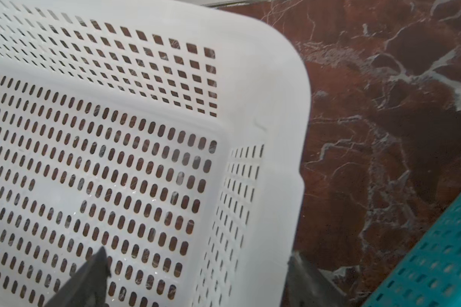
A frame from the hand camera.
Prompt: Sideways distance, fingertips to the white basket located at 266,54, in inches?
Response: 1.4 inches right.

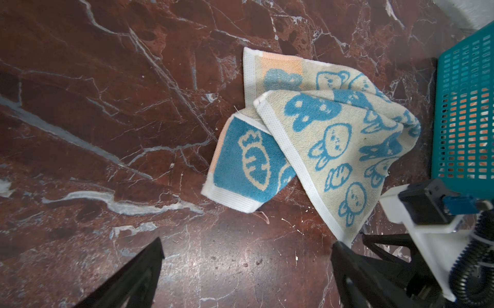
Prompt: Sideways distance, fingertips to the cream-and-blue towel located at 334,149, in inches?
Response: 4.7 inches right.

